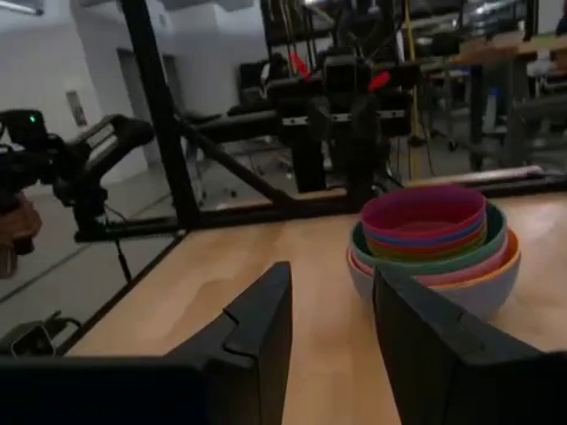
Query: What's the depth of the spot at (169, 56) in this frame? A rough figure will do.
Result: 5.20m
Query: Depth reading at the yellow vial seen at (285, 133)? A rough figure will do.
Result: not in view
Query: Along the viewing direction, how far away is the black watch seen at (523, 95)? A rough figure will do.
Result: not in the image
Query: Let me know the depth of the spot at (435, 365). A rough figure will do.
Result: 0.06m
Query: Where in the image do you see any bowls, and how far from the camera (in m)?
Result: (437, 241), 0.34m
